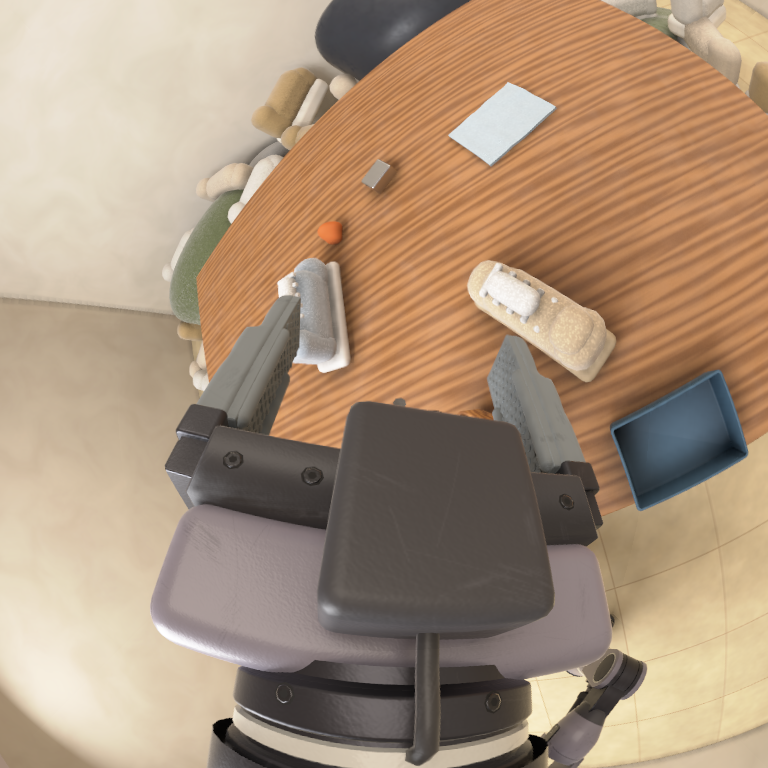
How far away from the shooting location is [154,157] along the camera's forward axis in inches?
49.10

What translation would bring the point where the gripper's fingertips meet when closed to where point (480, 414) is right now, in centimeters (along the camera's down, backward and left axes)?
(5.4, -20.2, -9.7)

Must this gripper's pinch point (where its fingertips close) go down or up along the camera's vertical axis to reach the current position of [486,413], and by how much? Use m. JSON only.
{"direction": "down", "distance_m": 0.055}

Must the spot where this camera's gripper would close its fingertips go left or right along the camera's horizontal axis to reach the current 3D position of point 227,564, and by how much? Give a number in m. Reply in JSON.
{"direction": "left", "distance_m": 0.035}

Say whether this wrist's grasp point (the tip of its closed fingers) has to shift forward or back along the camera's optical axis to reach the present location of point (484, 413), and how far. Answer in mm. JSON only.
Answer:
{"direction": "forward", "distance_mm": 214}

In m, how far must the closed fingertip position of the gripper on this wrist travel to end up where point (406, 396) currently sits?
0.306

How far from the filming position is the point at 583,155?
305 millimetres

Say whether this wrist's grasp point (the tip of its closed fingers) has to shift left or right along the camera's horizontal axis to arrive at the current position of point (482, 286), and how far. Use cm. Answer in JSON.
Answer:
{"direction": "right", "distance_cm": 8.5}

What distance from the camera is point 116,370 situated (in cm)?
194.9

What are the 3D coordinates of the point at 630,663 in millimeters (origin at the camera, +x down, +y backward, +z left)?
(637, -434, -562)

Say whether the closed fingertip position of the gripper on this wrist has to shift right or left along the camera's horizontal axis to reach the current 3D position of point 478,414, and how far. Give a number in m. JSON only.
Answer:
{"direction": "right", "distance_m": 0.094}

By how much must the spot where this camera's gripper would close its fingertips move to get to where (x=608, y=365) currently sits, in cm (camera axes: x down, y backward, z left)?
(0.1, -15.0, -23.1)

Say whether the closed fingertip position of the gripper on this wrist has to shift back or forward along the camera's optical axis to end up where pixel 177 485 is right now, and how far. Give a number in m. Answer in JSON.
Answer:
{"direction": "back", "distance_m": 0.081}

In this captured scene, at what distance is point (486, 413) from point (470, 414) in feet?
0.123

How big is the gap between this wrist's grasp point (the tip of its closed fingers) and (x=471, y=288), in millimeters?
221

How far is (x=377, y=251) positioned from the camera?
1.623 ft

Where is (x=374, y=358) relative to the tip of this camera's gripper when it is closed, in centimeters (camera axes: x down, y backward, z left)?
(-1.6, -33.7, 2.2)

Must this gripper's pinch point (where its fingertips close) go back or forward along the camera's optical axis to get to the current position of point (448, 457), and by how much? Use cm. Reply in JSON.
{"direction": "back", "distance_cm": 10.7}

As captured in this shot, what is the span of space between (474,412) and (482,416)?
0.013 metres

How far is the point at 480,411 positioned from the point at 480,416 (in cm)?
3.1
